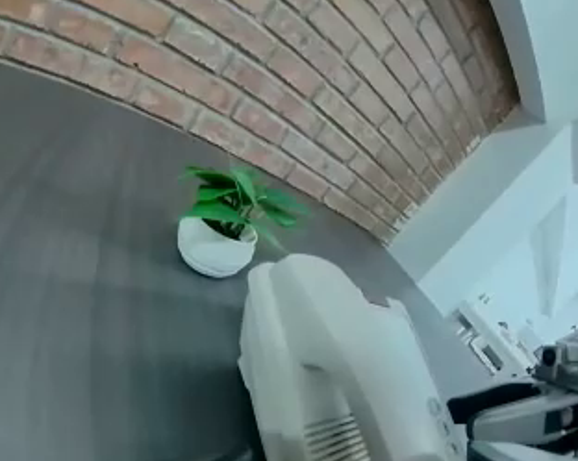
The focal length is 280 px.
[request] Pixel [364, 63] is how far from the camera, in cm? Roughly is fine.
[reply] 59 centimetres
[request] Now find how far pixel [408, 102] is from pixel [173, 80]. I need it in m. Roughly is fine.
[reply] 0.53 metres
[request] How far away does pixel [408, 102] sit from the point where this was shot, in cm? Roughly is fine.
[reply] 67 centimetres
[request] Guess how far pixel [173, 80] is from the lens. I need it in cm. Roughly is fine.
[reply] 50 centimetres
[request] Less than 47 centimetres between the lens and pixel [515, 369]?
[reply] No
